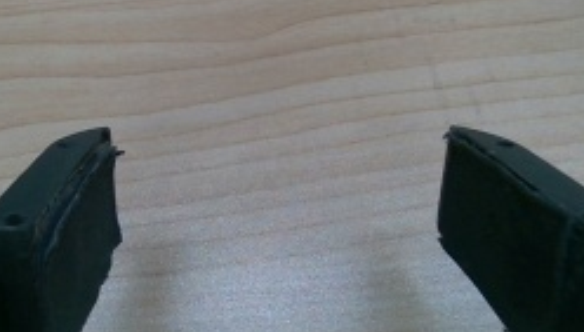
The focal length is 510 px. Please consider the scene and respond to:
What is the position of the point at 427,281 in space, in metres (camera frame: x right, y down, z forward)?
(0.029, 0.025, 0.119)

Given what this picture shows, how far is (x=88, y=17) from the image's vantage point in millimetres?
146

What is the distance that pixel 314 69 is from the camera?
0.143 meters

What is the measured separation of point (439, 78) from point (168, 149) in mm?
76

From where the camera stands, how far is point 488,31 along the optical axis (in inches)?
6.07

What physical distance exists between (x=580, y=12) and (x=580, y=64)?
2.0 cm

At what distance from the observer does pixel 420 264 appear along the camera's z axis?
12.1cm

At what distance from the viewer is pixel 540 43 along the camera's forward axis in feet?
0.503

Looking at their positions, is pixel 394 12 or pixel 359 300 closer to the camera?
pixel 359 300

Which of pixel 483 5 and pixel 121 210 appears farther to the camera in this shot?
pixel 483 5

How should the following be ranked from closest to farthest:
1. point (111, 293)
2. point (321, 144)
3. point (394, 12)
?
point (111, 293) < point (321, 144) < point (394, 12)

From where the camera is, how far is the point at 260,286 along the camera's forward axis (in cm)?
11.5

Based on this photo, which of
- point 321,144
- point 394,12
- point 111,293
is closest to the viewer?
point 111,293

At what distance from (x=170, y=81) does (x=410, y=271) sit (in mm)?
78

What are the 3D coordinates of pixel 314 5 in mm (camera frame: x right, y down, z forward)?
(6, -49, 154)

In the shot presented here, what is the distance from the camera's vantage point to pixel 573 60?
151 millimetres

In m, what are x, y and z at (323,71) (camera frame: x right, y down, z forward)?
(0.008, -0.026, 0.143)

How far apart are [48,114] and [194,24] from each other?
0.162 ft

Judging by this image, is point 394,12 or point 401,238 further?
point 394,12

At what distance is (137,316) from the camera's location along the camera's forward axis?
4.32 inches

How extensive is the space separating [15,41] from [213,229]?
84 mm

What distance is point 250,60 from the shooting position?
0.469ft

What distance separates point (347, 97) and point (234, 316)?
64 millimetres
